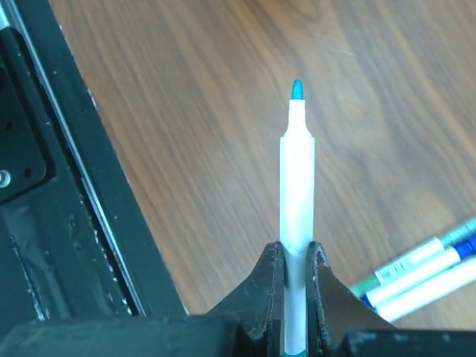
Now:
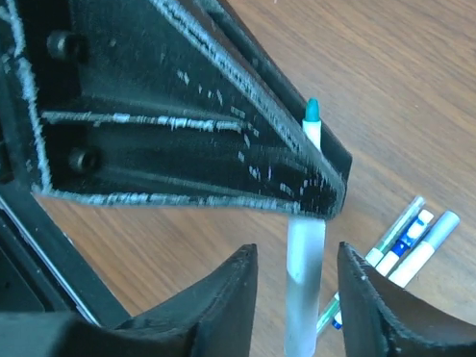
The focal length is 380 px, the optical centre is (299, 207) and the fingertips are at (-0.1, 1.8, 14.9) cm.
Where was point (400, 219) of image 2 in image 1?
out of view
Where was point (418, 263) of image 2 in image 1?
out of view
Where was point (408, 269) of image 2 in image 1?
[464, 275]
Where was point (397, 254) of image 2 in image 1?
[460, 255]
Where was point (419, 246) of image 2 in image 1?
out of view
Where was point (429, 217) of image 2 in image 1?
out of view
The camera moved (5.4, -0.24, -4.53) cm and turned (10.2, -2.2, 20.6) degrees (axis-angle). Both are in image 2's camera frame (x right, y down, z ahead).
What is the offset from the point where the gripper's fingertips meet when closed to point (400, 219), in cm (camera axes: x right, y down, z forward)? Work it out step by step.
In image 1: out of view, so can't triangulate
Depth by eye ≈ 29.1 cm
Right of the camera = (x − centre x) × depth / focal length = (400 − 299) × 29.1 / 380 = 7.7 cm
Down from the camera = (y − centre y) × depth / focal length = (219 − 207) × 29.1 / 380 = 0.9 cm
From the fingertips = (right, down, depth) − fingertips = (7.7, 0.9, 29.1) − (-0.1, 1.8, 14.9) = (7.8, -0.9, 14.2) cm
Would the fingertips close on that exact spot? no
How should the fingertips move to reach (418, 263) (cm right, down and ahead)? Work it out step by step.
In image 1: out of view, so can't triangulate
Depth by eye ≈ 28.1 cm
Right of the camera = (x − centre x) × depth / focal length = (418 − 299) × 28.1 / 380 = 8.8 cm
Down from the camera = (y − centre y) × depth / focal length = (263 − 207) × 28.1 / 380 = 4.1 cm
From the fingertips = (right, down, depth) − fingertips = (8.8, 4.1, 28.1) − (-0.1, 1.8, 14.9) = (8.9, 2.3, 13.2) cm
Would the fingertips close on that exact spot? no
